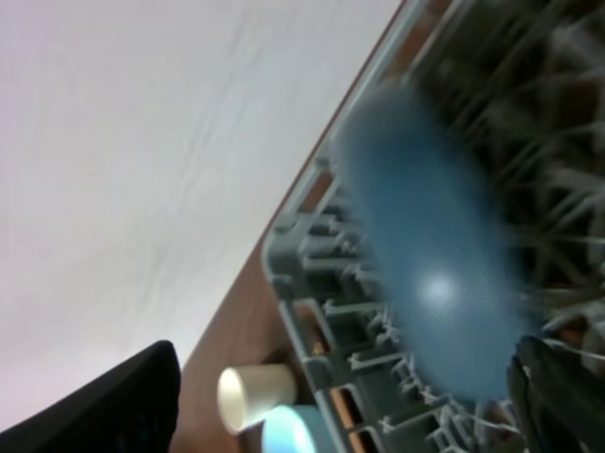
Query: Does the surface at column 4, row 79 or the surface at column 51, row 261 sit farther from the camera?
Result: the surface at column 51, row 261
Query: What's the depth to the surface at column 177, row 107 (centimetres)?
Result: 43 cm
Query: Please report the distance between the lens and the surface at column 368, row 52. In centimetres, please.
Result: 45 cm
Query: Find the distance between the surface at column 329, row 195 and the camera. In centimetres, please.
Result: 42 cm
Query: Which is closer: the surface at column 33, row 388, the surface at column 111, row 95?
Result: the surface at column 111, row 95
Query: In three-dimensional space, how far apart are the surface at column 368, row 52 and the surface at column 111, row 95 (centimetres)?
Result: 27 cm
